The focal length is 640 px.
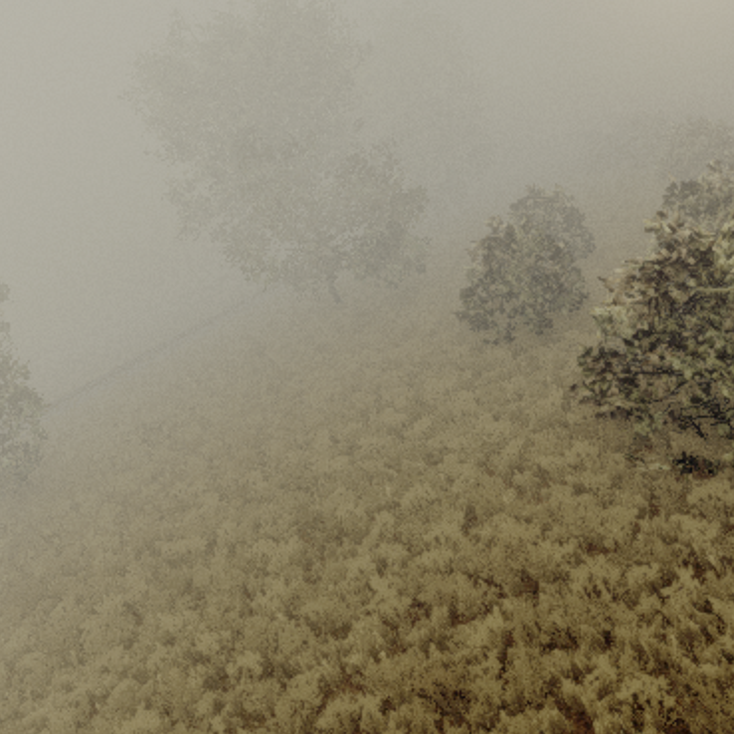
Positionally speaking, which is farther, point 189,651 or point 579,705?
point 189,651

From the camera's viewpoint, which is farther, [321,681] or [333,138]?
[333,138]

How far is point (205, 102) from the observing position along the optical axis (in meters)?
29.3

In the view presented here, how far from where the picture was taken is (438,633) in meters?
9.48

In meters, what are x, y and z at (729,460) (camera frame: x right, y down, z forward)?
(5.09, 1.22, 9.98)

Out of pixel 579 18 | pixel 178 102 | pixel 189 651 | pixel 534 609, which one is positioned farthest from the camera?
pixel 579 18

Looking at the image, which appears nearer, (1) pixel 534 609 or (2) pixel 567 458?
(1) pixel 534 609

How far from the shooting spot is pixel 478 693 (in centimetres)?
823

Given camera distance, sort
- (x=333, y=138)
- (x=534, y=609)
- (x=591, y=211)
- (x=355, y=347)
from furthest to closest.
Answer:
(x=333, y=138), (x=591, y=211), (x=355, y=347), (x=534, y=609)

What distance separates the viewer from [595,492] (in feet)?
36.9

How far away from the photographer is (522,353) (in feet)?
60.2

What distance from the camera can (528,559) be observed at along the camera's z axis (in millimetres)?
10239

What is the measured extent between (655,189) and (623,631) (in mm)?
30084

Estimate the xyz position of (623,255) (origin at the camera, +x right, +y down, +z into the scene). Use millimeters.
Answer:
(9198, -4224, 23794)

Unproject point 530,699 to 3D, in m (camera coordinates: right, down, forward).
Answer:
(1.74, 3.58, 7.96)

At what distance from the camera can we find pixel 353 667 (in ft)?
31.4

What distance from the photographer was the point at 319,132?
32645 millimetres

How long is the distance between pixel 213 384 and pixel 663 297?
23767mm

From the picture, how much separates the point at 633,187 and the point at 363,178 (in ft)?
54.6

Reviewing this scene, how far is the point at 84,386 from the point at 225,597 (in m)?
34.7
